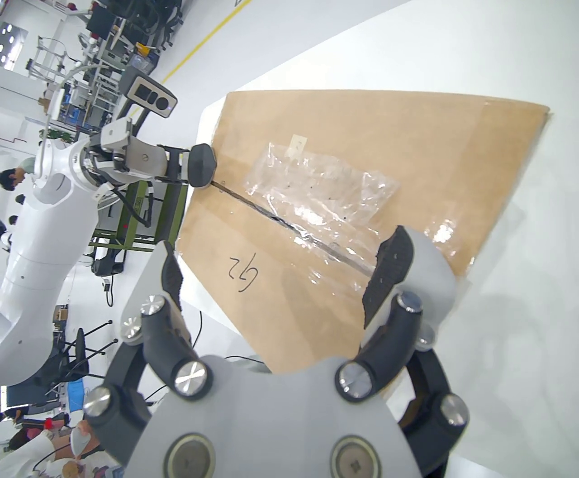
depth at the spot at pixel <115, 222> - 1.7 meters.
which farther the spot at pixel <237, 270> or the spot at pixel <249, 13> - The spot at pixel <249, 13>.
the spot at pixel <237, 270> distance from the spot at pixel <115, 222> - 2.0 meters.
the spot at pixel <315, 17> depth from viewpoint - 1.3 meters.
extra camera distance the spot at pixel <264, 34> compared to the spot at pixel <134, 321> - 1.6 meters.
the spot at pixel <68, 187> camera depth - 0.3 meters.
